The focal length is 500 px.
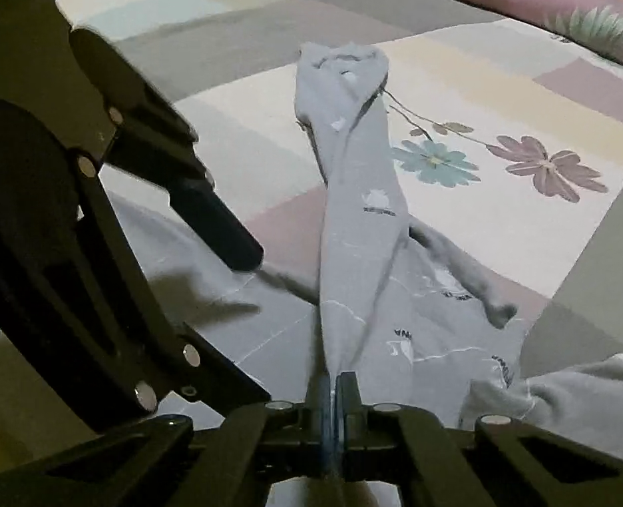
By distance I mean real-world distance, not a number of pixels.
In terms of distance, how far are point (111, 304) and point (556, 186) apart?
361 mm

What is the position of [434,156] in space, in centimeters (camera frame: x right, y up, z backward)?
(9.9, 7.9, -38.9)

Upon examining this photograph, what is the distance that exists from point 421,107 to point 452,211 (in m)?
0.167

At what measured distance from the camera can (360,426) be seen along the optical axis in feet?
0.331

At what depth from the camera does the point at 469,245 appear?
30.7cm

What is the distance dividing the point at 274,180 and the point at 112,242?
21.9 cm

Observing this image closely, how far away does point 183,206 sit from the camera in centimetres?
21.7

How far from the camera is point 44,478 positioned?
61 millimetres

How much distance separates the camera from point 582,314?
265mm

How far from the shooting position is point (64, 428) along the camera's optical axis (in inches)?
7.70

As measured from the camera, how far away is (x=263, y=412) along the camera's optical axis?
0.324 feet

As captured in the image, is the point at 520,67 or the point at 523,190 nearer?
the point at 523,190

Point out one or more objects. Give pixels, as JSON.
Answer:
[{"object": "grey printed cotton garment", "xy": [363, 224]}]

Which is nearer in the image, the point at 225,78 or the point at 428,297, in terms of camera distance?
the point at 428,297

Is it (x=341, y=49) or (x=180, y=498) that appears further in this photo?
(x=341, y=49)

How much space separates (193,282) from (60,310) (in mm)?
162

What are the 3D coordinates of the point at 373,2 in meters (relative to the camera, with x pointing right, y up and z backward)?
(0.100, 0.426, -0.762)

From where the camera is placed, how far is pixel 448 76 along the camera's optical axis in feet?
1.740
